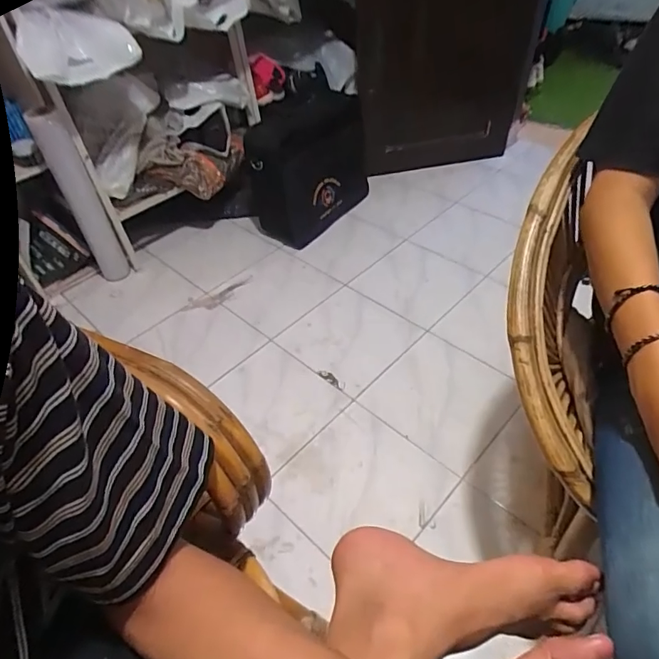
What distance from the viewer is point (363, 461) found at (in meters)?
1.015

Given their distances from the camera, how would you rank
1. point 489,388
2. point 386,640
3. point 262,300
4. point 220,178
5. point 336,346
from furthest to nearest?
point 220,178 > point 262,300 > point 336,346 > point 489,388 > point 386,640

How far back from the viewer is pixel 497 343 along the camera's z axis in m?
1.267

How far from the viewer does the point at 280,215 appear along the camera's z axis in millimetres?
1720

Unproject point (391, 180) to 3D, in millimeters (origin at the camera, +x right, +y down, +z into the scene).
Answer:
(254, -611, 1927)

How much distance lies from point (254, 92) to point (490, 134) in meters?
0.908

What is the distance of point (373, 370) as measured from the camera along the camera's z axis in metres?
1.173

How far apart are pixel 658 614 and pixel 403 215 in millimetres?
1523

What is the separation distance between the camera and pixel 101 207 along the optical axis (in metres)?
1.397

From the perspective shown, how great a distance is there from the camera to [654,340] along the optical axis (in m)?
0.428

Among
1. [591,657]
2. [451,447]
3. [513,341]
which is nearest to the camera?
[591,657]

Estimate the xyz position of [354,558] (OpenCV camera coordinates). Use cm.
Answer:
(2.2, 20.1, 41.1)

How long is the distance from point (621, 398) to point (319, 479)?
635 mm

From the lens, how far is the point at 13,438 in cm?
23.2

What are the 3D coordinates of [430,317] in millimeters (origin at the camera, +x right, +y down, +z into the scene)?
(285, -33, 1319)

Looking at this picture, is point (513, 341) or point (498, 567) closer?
point (498, 567)

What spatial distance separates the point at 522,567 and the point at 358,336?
0.893 metres

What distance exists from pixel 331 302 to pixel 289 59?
120.2 cm

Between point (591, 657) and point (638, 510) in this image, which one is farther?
point (638, 510)

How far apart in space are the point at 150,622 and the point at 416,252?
4.311 ft

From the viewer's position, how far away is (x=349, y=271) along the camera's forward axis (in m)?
1.450

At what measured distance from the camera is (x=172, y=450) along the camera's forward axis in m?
0.360

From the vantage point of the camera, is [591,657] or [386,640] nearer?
[591,657]
